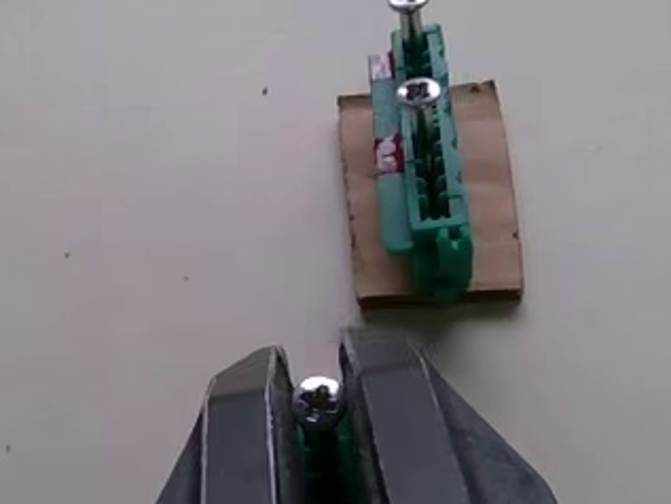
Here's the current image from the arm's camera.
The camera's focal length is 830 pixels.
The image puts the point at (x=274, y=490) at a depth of 2.7 in.
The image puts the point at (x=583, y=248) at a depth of 5.4 in.
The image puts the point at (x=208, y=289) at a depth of 5.5 in.
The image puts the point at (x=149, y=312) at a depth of 5.4 in.
